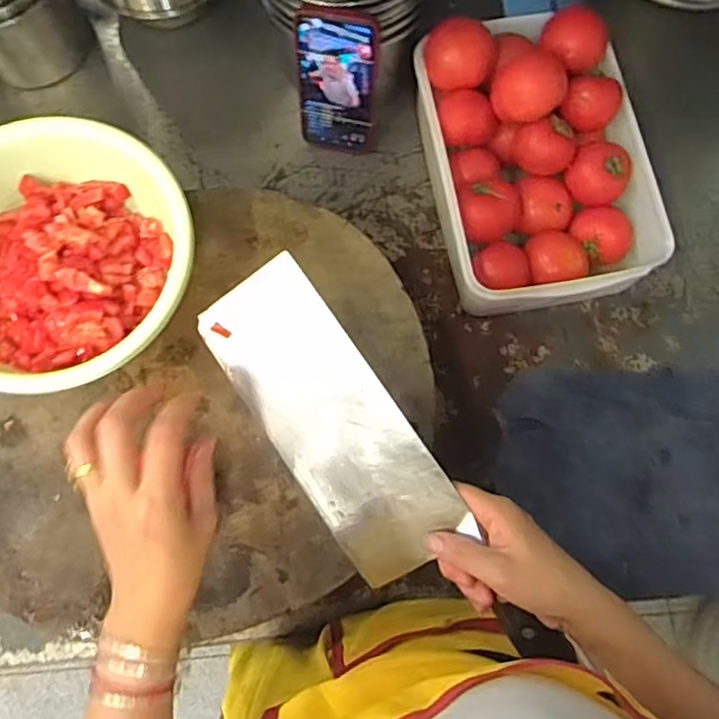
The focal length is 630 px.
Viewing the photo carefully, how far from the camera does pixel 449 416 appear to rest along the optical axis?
63.0 cm

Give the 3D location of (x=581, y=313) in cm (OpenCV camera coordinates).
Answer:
(22.9, -4.7, 65.6)

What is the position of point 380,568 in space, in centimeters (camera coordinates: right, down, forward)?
(1.5, 14.8, 44.7)

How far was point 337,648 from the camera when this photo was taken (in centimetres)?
48.6

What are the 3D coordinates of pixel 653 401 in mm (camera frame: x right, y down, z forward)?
(290, 41, 625)

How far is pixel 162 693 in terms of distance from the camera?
0.372 m

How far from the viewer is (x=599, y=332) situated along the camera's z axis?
2.138 ft

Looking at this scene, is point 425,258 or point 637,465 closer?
point 637,465

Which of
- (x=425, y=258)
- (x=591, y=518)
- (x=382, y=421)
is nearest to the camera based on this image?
(x=382, y=421)

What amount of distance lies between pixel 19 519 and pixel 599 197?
602 mm

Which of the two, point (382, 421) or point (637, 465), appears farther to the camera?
point (637, 465)

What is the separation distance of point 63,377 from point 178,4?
474mm

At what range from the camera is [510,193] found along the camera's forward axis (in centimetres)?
59.8

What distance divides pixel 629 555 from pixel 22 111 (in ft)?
2.650

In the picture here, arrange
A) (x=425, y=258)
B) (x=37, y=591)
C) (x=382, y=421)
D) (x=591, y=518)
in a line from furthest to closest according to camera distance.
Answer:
(x=425, y=258) > (x=591, y=518) > (x=37, y=591) > (x=382, y=421)

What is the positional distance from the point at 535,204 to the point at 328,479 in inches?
13.94

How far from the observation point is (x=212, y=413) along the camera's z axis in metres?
0.548

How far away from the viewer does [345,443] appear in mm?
441

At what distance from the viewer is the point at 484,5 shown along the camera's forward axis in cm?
84.0

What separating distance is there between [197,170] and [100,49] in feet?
0.684

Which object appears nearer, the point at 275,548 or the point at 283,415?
the point at 283,415

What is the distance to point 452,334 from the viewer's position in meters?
0.654

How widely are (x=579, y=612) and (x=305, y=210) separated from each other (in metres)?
0.408
